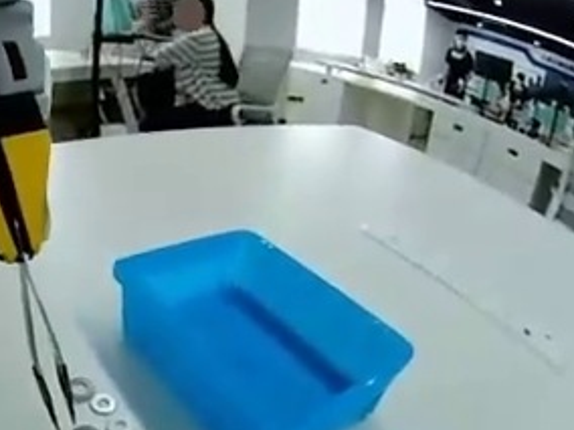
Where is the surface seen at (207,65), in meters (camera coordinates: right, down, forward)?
(-0.379, -0.804, 2.168)

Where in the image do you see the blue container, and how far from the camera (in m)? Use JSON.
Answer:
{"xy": [265, 344], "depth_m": 0.296}

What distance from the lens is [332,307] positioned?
286 mm

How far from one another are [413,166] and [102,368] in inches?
32.15

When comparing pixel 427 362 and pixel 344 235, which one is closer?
pixel 427 362

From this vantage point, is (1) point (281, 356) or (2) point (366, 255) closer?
(1) point (281, 356)

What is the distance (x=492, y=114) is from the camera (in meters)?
4.435

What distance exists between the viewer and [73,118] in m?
2.398

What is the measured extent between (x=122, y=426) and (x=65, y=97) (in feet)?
8.628

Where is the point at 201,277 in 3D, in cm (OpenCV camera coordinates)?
(-6.5, 4.8, 31.8)

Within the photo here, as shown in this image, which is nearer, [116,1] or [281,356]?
[281,356]

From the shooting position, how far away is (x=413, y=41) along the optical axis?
6.052m

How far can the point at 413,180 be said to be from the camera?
2.678 feet

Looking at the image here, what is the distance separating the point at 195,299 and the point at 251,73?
2.168 m

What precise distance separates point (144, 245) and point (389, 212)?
1.190 ft

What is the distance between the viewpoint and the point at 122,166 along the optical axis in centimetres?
57.7

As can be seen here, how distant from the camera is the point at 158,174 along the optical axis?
0.573m

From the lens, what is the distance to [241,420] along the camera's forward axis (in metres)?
0.183
